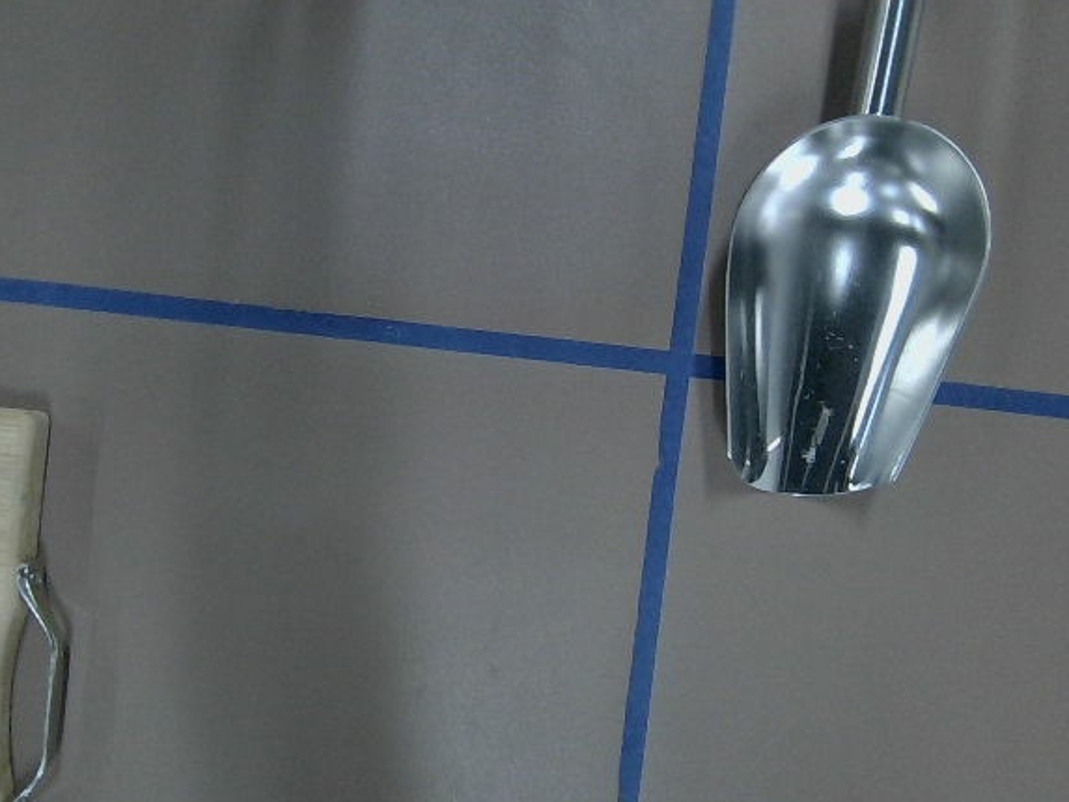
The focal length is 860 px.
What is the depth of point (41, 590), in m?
0.354
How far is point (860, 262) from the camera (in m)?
0.320
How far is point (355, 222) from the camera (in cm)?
35.5
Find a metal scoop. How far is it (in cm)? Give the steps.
Location: (859, 245)
Edges: (743, 204), (973, 298)
Size in the image = sqrt((973 - 743)^2 + (298 - 204)^2) = 248 px
Physical size: about 9.1 cm
Depth = focal length * physical size / size in the image = 860 * 9.1 / 248 = 31.6 cm
